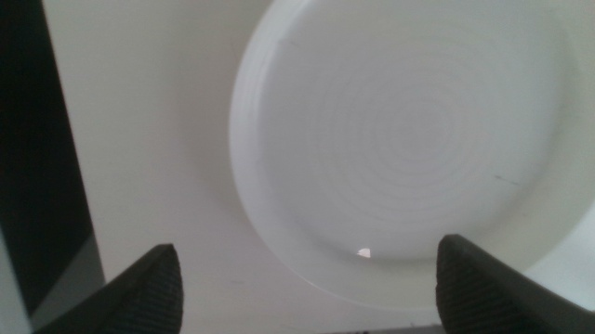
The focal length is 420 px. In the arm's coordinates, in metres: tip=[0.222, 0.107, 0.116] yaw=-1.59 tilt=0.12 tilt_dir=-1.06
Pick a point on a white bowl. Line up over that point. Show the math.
White bowl: pixel (408, 147)
Where the gripper would land: (285, 169)
Error right in the picture ≈ 0.063 m
Error up in the picture ≈ 0.009 m
Picture right, in the arm's axes = (cos(yaw), sin(yaw)) = (cos(-1.59), sin(-1.59)) = (-0.019, -1.000)
Picture up, in the arm's axes = (-sin(yaw), cos(yaw)) = (1.000, -0.019)
Move = error right * picture right + error up * picture up = 0.063 * (-0.019, -1.000) + 0.009 * (1.000, -0.019) = (0.008, -0.063) m
New position = tip + move = (0.222, 0.107) + (0.008, -0.063) = (0.230, 0.044) m
Length of the move = sqrt(0.008^2 + (-0.063)^2) = 0.064 m
Lined up already (within 0.02 m)? 0.064 >= 0.02, so no
